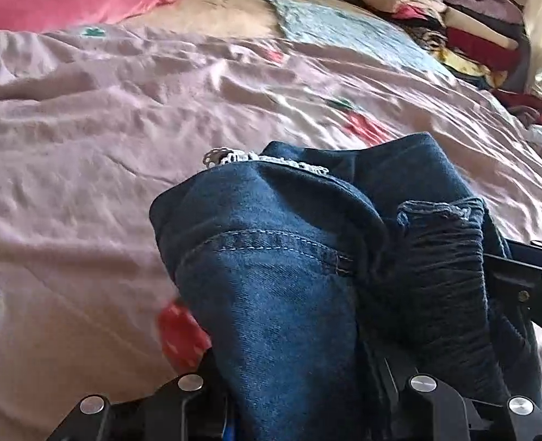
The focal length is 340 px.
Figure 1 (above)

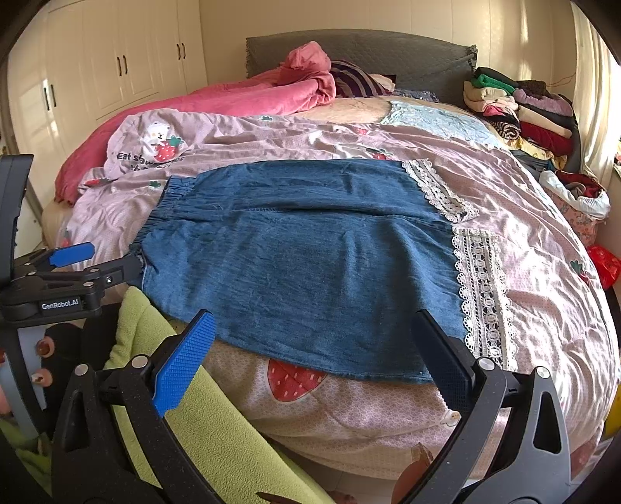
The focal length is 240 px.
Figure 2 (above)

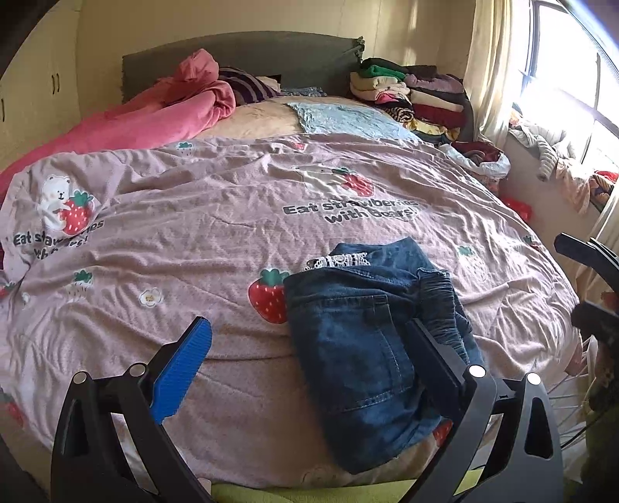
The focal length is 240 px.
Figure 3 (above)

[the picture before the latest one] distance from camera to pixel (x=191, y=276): 25.6 centimetres
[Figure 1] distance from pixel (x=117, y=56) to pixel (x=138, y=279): 33.2 centimetres
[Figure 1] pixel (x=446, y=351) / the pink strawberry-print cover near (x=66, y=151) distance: 30.1 centimetres
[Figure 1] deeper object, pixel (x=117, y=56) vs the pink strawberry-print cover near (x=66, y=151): pixel (x=117, y=56)
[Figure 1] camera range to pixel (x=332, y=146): 32.5 centimetres
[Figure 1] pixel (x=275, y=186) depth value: 12.7 centimetres
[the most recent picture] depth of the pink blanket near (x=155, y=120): 55.1 centimetres
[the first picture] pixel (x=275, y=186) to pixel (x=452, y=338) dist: 8.9 centimetres
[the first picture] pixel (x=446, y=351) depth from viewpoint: 10.4 centimetres
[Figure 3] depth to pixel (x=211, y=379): 18.2 centimetres
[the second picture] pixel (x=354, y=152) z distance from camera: 48.8 centimetres
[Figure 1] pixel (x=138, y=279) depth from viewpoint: 19.0 centimetres
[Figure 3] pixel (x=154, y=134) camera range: 52.1 centimetres
